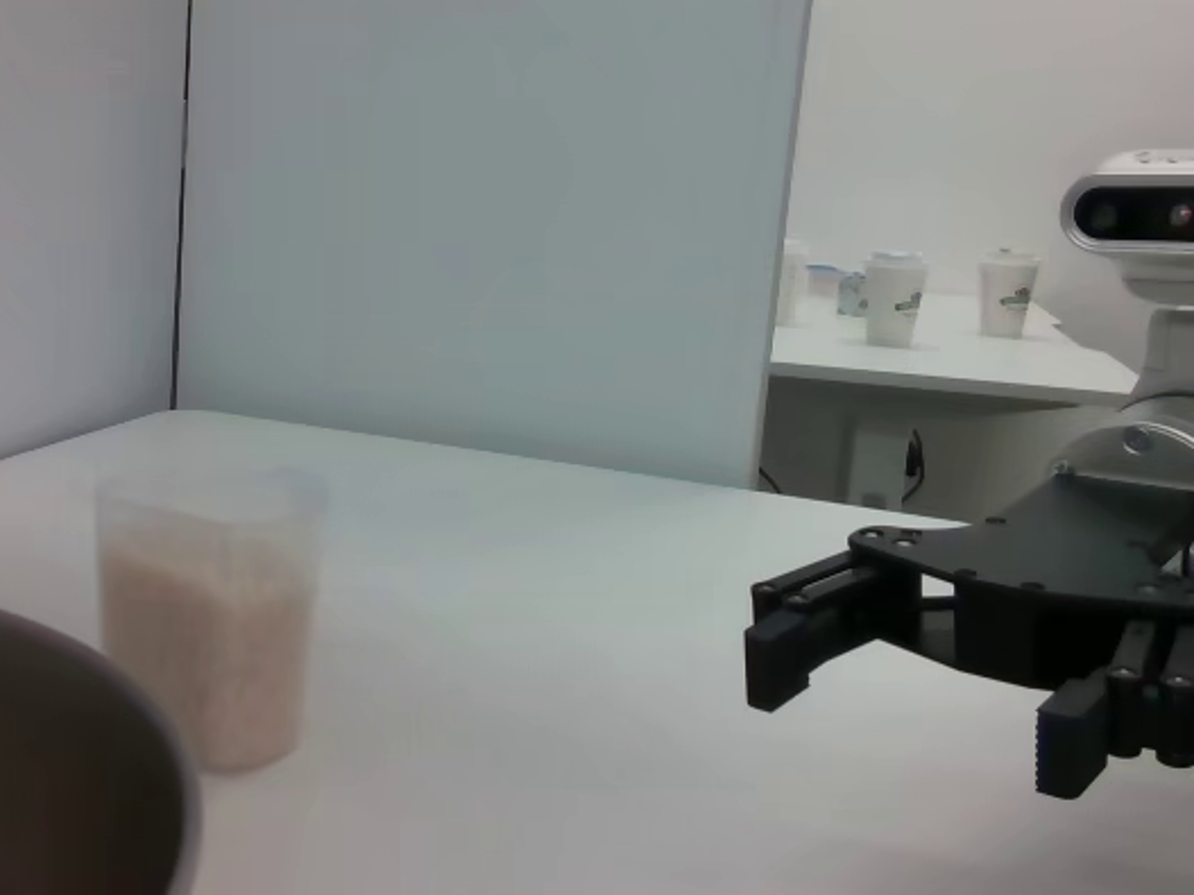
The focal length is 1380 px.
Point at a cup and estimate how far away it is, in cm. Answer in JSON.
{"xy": [205, 556], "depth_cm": 37.2}
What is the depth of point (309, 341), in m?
0.89
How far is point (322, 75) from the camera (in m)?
0.87
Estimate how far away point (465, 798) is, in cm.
39.9
